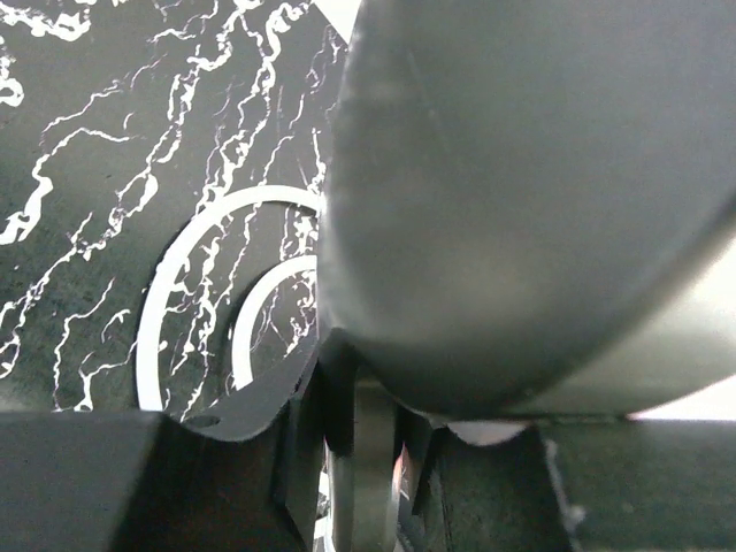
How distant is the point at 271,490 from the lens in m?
0.069

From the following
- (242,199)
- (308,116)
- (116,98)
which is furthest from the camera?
(308,116)

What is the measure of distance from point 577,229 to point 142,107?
39.2 cm

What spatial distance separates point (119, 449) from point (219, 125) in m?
0.423

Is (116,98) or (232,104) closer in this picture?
(116,98)

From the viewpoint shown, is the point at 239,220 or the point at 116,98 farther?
the point at 239,220

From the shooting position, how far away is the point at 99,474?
0.112ft

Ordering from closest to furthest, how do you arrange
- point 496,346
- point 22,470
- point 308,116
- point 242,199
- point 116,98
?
1. point 22,470
2. point 496,346
3. point 116,98
4. point 242,199
5. point 308,116

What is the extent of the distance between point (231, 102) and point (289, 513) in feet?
1.385

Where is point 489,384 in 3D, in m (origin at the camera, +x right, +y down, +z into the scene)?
(0.016, 0.014, 0.061)

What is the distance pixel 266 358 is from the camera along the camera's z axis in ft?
1.356

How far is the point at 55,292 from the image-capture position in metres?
0.294

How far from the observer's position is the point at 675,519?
3.3 centimetres

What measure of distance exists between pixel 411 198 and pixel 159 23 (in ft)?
1.366

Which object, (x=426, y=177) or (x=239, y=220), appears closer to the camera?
(x=426, y=177)

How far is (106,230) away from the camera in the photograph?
0.323 metres

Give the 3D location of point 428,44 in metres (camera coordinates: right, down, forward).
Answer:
(0.008, -0.034, 0.064)

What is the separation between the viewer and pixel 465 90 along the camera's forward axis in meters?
0.060

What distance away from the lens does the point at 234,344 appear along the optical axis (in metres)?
0.387

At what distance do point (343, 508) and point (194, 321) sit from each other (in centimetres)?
28.9

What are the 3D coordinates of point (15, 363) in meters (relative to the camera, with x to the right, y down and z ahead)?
(-0.218, 0.052, 0.273)

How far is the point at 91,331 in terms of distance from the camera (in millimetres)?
307

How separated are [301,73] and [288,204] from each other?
162 mm
